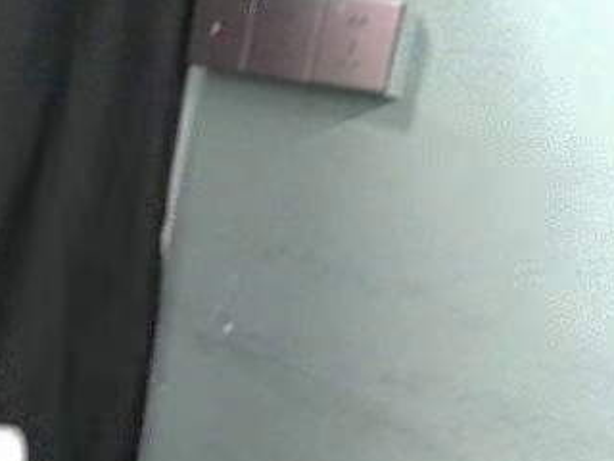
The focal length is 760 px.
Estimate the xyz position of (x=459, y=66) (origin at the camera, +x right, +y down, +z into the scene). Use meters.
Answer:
(0.145, -0.155, 0.757)

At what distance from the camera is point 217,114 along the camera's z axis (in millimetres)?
915

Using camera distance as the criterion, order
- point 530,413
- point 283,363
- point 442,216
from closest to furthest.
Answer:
point 530,413
point 442,216
point 283,363

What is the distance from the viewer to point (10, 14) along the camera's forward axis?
78.6cm

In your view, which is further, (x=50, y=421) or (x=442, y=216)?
(x=50, y=421)

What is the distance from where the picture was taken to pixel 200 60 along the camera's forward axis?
88.1 centimetres

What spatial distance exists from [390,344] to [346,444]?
0.126m

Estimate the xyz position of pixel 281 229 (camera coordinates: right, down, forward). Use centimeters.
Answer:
(-3.0, 0.1, 86.6)

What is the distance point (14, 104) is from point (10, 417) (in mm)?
381

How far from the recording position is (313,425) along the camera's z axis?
83.9cm

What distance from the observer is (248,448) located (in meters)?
0.886

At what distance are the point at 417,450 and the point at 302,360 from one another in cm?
16.5

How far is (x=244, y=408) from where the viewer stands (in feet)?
2.923

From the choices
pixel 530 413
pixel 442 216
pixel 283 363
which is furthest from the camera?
pixel 283 363

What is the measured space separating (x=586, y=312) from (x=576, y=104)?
0.185m

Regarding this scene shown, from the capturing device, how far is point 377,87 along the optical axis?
29.97 inches

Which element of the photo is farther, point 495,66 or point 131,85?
point 131,85

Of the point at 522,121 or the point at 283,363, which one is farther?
the point at 283,363

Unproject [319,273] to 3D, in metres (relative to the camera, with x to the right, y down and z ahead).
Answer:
(0.013, 0.049, 0.839)

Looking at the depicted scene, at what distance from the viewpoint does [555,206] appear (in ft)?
2.318

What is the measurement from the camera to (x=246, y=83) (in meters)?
0.891

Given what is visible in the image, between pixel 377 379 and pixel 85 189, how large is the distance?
0.402 metres

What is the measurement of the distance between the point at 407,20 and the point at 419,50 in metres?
0.032
